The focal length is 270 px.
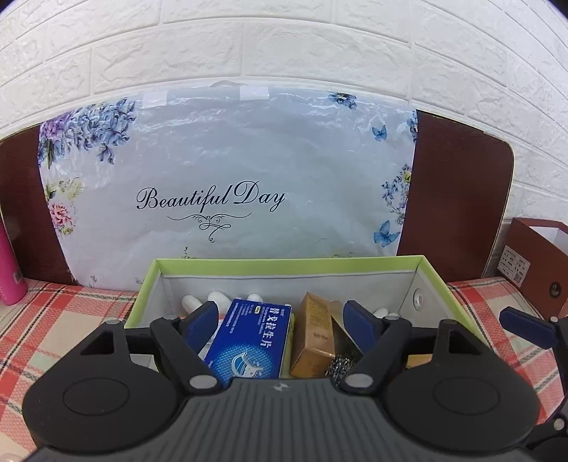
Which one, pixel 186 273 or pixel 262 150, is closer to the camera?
pixel 186 273

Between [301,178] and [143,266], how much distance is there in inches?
9.23

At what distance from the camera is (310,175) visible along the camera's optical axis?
0.917 ft

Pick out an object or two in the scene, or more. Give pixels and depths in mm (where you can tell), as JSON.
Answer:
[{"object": "gold carton", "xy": [316, 336], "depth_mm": 192}, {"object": "floral bag", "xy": [227, 178], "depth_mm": 274}, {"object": "pink bottle", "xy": [9, 274]}, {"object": "blue medicine box", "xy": [250, 343], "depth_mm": 194}, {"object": "brown box", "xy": [536, 263]}, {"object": "green box", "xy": [284, 262], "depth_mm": 246}]

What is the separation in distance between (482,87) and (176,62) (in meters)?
0.410

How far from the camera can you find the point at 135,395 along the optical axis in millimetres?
50

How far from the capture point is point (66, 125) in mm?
222

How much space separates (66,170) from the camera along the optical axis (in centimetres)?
24.4

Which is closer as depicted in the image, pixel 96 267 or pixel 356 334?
pixel 356 334

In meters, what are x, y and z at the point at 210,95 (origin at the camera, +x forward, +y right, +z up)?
(0.235, -0.072, 0.149)

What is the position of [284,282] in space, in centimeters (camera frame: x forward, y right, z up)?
(25.5, 0.5, -4.0)

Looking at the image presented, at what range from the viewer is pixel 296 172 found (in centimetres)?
27.7

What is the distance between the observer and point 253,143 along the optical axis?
26.0cm

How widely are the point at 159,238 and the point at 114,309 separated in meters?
0.116

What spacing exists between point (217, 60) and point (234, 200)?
0.531 feet

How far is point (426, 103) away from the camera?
0.870 feet

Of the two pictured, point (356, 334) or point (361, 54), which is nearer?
point (356, 334)

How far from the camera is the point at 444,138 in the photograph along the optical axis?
266mm
